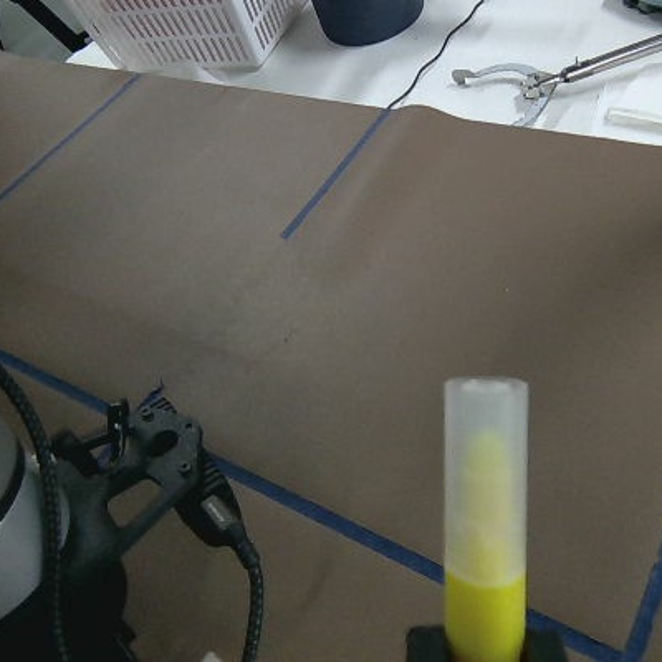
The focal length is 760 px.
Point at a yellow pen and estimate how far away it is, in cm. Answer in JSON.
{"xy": [487, 409], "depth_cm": 13.5}
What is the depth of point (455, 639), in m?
0.136
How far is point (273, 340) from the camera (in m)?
0.621
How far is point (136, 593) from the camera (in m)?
0.498
